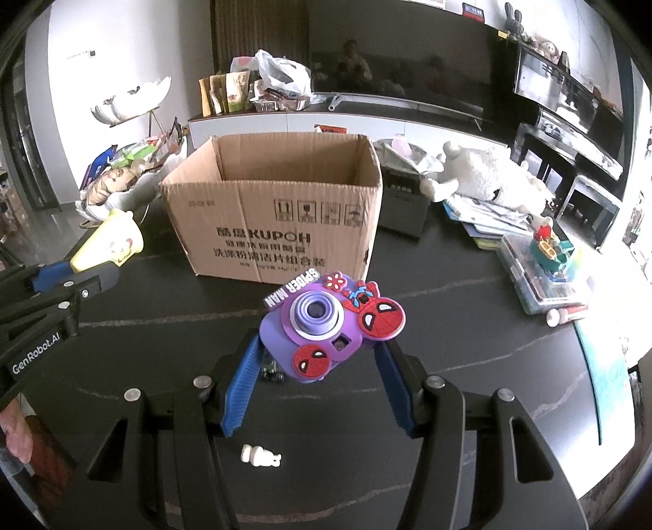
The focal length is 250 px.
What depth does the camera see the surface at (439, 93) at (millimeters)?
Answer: 1161 millimetres.
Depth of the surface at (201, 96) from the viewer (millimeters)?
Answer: 1163 millimetres.
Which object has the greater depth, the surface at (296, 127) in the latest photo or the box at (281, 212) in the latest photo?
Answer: The surface at (296, 127) in the latest photo.
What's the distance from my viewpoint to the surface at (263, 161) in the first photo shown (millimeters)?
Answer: 329 millimetres.
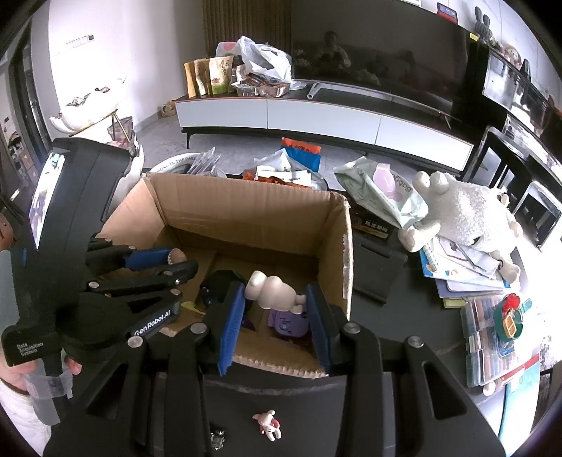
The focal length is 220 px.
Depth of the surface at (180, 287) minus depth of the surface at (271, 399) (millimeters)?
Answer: 81 millimetres.
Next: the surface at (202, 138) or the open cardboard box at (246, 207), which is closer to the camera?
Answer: The open cardboard box at (246, 207).
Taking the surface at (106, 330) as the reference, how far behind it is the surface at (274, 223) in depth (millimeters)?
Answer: 142 millimetres.
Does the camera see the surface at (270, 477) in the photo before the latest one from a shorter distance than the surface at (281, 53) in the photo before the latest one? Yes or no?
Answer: Yes.
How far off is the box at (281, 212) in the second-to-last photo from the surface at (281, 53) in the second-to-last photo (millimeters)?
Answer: 1588 millimetres.
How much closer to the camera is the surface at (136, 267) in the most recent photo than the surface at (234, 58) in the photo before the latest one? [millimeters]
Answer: 1045 millimetres.
